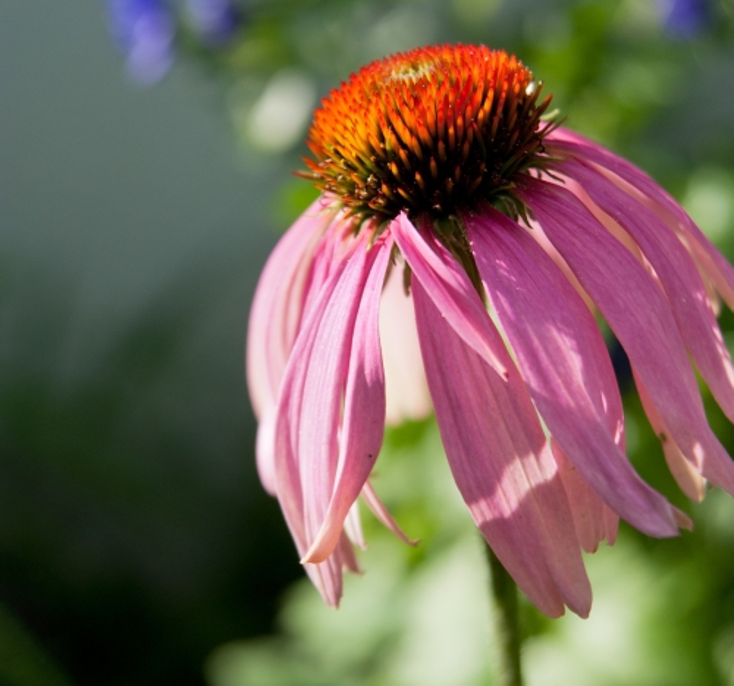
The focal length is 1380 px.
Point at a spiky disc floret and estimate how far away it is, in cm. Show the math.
Pixel: (429, 131)
Endpoints: (306, 160), (546, 105)
Span in the image = sqrt((546 - 306)**2 + (160 - 105)**2) = 246 px
Physical span ~ 3.5 cm
Depth = focal length * physical span / span in the image = 1380 * 3.5 / 246 = 19.6 cm
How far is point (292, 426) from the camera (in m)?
0.180
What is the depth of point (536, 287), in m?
0.171
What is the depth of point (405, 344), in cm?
21.8
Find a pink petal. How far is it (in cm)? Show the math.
Pixel: (504, 464)
Endpoints: (416, 279), (580, 614)
Span in the image = sqrt((580 - 416)**2 + (614 - 279)**2) = 373 px
Physical span ~ 4.5 cm
Depth = focal length * physical span / span in the image = 1380 * 4.5 / 373 = 16.6 cm
